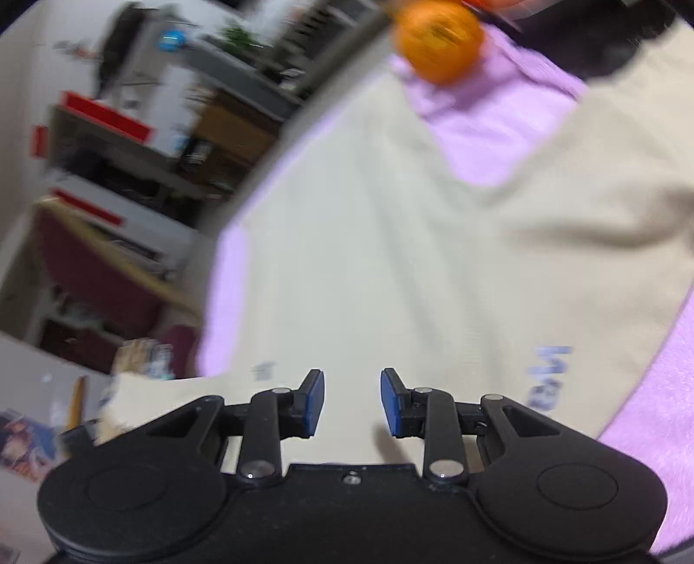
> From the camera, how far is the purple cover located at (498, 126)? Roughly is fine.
24 cm.
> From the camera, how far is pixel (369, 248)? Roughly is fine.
31 cm.
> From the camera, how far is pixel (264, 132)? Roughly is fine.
202 cm.
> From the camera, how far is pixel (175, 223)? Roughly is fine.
338 cm.
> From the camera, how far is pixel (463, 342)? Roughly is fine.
21 cm.
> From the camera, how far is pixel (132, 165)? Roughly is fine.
279 cm.
